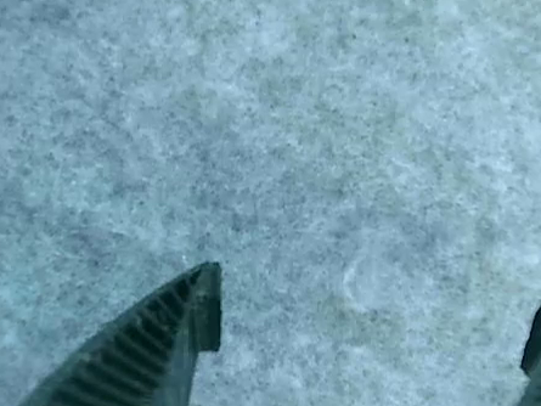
lens-to-spot at 39,164 distance: 140 mm
depth to the spot at 287,77: 146 mm
distance camera to the spot at 125,161: 141 mm
direct distance the spot at 203,113–the spot at 287,77: 25 mm
viewer distance to the spot at 4,140: 140 mm
the spot at 321,356 depth: 138 mm
the spot at 282,10 camera distance: 150 mm
